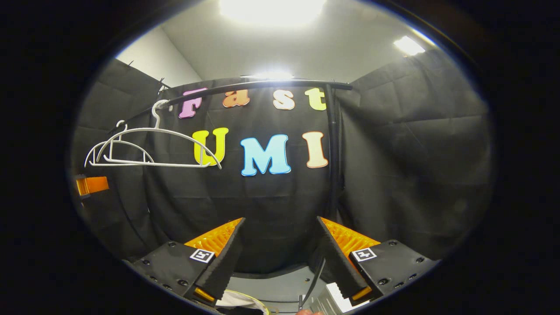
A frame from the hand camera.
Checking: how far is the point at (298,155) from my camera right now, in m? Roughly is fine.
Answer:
around 0.92 m
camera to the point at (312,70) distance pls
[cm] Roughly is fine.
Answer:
around 223 cm
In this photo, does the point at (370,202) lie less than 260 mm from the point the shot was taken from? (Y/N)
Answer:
N
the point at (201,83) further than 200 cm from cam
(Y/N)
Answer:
N
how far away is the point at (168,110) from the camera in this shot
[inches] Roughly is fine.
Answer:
around 33 in
